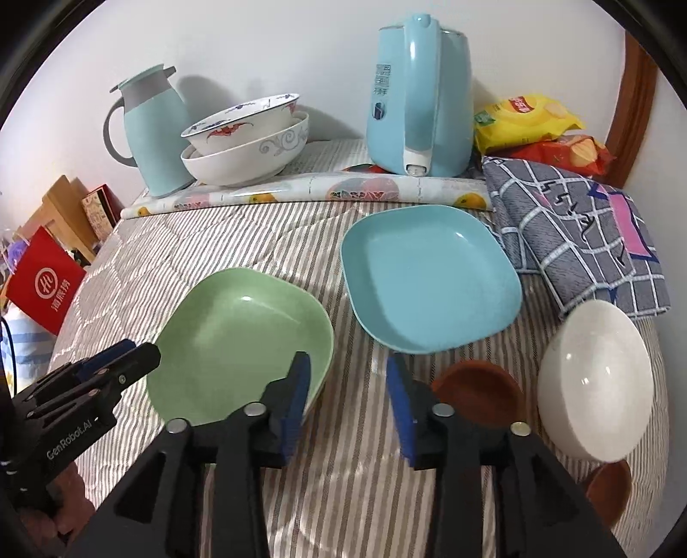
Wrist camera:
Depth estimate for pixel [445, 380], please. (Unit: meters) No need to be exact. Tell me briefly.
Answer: About 0.15 m from the camera.
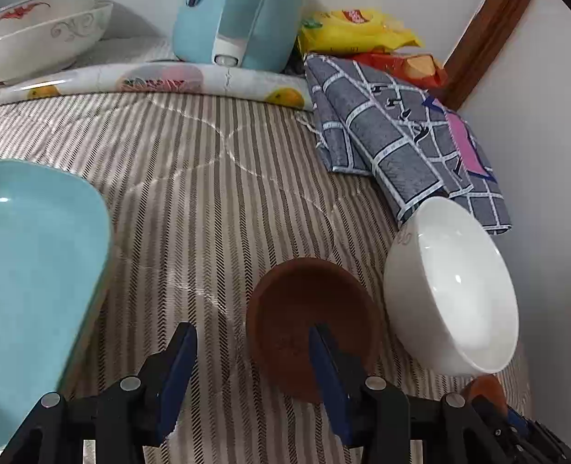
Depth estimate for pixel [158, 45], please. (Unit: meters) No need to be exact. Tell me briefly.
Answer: About 0.29 m from the camera.
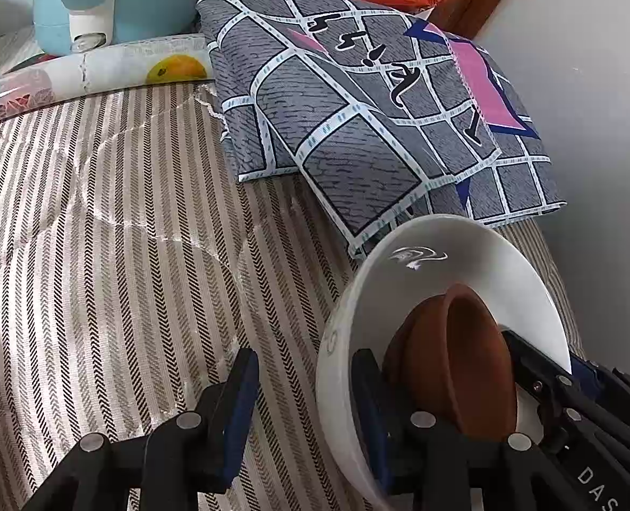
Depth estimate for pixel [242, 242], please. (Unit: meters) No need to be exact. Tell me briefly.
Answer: About 0.15 m from the camera.
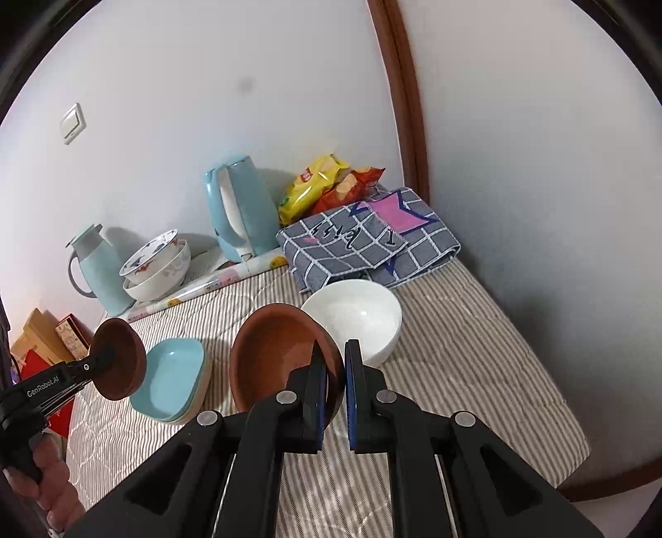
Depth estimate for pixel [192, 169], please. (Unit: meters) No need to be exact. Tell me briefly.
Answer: About 0.49 m from the camera.
